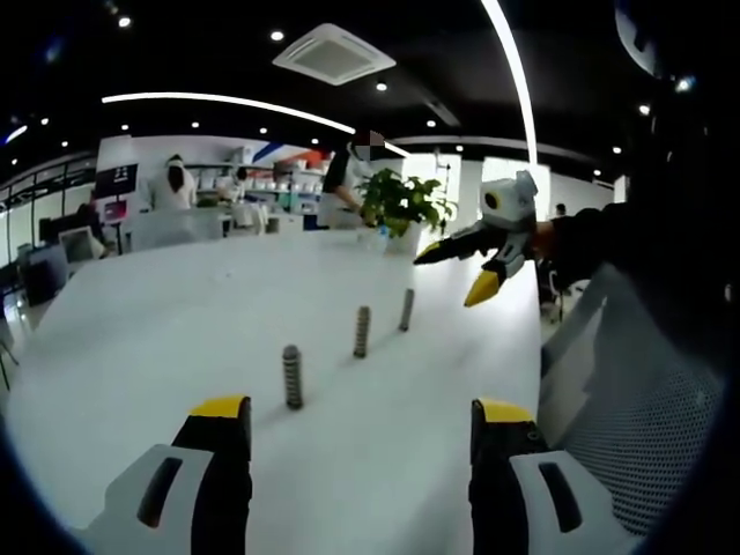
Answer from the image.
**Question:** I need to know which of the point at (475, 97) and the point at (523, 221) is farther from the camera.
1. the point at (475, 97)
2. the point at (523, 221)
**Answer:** 1. the point at (475, 97)

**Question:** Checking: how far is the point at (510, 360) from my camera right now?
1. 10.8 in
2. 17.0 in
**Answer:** 1. 10.8 in

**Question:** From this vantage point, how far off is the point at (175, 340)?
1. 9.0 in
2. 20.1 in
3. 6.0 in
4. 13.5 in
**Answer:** 1. 9.0 in

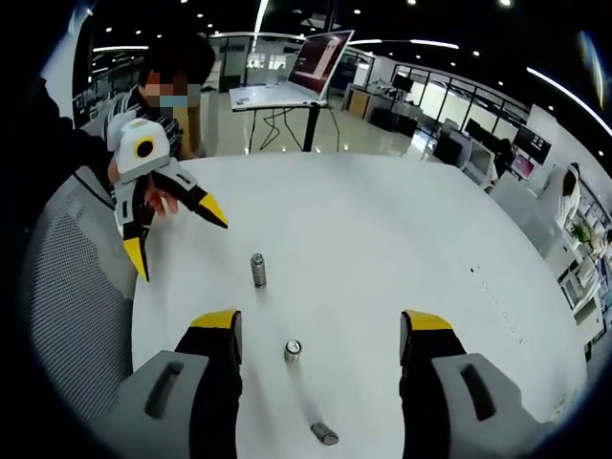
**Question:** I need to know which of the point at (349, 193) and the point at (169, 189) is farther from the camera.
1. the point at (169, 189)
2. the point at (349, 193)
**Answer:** 2. the point at (349, 193)

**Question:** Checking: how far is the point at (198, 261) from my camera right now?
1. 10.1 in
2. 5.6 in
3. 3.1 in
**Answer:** 1. 10.1 in

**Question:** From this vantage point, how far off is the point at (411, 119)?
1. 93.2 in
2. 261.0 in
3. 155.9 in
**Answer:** 3. 155.9 in

